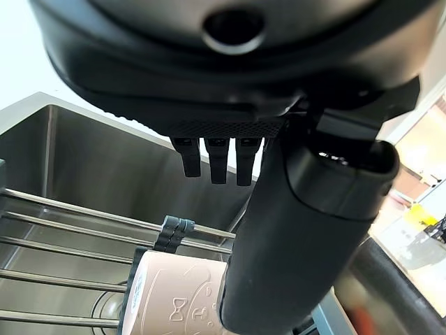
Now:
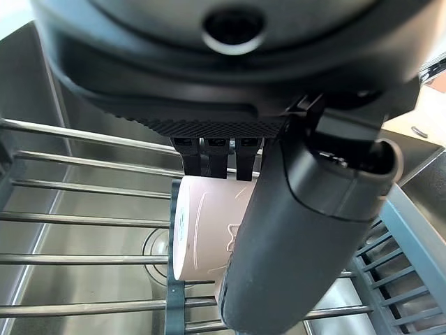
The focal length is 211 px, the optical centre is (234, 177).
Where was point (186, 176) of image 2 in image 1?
[149, 250]
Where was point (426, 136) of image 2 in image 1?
hidden
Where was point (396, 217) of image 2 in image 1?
hidden
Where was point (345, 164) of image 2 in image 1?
on the gripper
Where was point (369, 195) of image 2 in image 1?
on the gripper
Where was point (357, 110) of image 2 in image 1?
on the gripper
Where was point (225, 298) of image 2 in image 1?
on the gripper
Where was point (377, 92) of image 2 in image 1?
on the gripper
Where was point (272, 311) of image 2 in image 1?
on the gripper
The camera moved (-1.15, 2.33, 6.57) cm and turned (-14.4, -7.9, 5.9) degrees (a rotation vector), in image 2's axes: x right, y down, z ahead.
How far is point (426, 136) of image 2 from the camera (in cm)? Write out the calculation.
Same point in image 1: hidden, so can't triangulate
Depth ≈ 42.1 cm
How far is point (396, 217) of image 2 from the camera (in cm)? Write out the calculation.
Same point in image 1: hidden, so can't triangulate
Depth ≈ 20.2 cm
